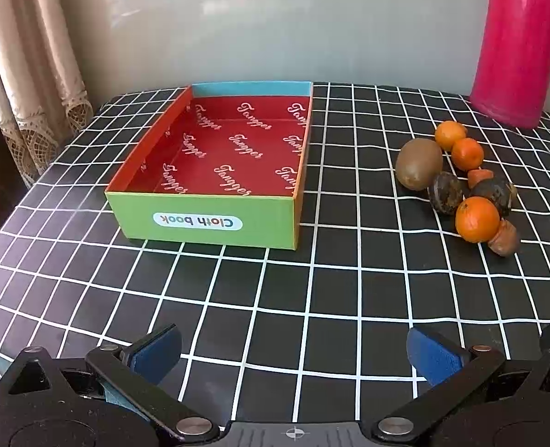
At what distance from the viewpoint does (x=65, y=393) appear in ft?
0.205

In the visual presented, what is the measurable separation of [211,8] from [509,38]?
48.7 cm

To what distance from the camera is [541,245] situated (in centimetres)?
26.8

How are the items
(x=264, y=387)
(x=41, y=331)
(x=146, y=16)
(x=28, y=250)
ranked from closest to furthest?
(x=264, y=387)
(x=41, y=331)
(x=28, y=250)
(x=146, y=16)

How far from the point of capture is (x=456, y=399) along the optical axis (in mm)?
63

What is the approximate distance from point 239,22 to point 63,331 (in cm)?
53.3

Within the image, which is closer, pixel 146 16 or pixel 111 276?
pixel 111 276

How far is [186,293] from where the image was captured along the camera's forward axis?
264 mm

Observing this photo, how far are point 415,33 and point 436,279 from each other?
1.458ft

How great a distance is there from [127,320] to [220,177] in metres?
0.182

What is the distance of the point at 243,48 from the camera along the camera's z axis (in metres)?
0.556

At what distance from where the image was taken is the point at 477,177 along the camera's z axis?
0.320m

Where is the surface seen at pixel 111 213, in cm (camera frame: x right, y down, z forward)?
(-17.6, -1.3, 34.1)

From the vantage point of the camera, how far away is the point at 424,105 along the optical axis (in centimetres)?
48.4

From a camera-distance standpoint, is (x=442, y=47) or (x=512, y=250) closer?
(x=512, y=250)

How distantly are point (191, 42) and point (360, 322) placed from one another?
0.561 metres

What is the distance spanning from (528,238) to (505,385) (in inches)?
11.10

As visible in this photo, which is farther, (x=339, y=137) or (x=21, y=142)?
(x=21, y=142)

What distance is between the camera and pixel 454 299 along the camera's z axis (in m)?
0.240

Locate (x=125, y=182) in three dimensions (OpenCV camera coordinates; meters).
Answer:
(-0.141, -0.040, 0.302)

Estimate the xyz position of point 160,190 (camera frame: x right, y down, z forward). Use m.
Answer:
(-0.124, -0.037, 0.358)

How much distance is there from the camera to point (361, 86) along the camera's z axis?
1.754 feet

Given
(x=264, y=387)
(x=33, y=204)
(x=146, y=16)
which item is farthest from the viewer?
(x=146, y=16)
